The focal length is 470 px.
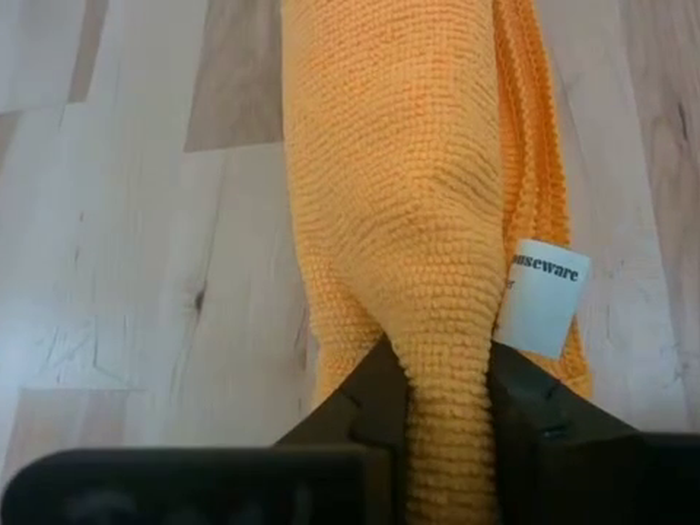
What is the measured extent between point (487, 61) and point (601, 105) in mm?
36

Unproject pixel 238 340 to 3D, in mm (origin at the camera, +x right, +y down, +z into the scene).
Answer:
(-30, 21, 131)

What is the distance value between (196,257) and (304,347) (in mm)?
44

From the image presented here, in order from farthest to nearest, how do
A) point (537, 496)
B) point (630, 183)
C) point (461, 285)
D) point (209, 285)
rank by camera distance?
point (209, 285) → point (630, 183) → point (461, 285) → point (537, 496)

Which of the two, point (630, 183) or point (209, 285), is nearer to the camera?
point (630, 183)

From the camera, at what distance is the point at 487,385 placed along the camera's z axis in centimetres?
7.9

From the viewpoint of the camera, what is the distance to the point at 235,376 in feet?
0.423

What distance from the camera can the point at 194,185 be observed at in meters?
0.148

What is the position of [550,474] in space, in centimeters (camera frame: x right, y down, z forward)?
(2.4, 2.6, 5.6)

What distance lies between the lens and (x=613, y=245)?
110 mm

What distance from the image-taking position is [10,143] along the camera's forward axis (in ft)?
0.573

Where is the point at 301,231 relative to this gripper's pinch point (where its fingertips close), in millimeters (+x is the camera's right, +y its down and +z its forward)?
(-29, -26, 4)

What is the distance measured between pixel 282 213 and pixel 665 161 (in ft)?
0.333

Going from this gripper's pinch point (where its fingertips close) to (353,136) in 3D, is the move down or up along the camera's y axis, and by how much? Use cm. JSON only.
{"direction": "up", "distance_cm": 4.6}

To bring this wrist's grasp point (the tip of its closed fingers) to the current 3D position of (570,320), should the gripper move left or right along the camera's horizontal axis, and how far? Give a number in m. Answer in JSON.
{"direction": "right", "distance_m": 0.028}

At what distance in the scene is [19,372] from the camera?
0.487ft

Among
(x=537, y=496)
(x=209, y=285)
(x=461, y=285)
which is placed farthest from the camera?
(x=209, y=285)

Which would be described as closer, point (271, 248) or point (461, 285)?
point (461, 285)

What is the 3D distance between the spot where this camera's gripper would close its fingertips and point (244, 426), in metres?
0.053

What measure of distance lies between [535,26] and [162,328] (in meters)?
0.131

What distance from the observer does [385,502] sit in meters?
0.045

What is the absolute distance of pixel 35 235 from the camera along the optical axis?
161 millimetres

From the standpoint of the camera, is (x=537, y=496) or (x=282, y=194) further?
(x=282, y=194)

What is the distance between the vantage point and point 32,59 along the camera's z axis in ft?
0.602

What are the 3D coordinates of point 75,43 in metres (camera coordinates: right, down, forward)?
(-0.101, -0.081, 0.180)

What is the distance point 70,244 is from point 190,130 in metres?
0.053
